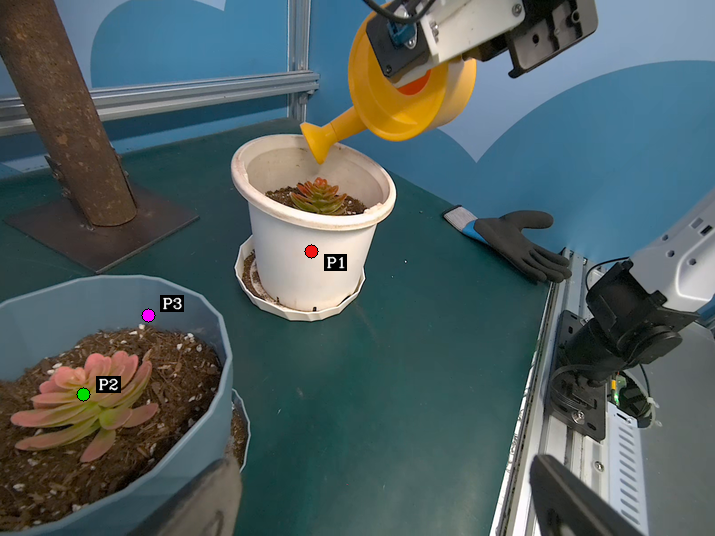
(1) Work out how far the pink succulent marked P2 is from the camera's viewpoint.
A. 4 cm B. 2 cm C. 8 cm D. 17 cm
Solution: D
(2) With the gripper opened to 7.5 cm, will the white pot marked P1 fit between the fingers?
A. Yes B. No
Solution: B
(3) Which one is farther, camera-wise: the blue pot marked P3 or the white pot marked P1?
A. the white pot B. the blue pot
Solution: A
